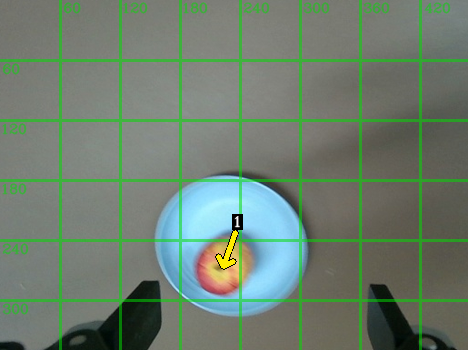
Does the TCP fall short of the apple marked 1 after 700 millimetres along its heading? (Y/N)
N.

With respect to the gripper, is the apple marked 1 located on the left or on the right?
To line up with the apple marked 1, the gripper must shift left.

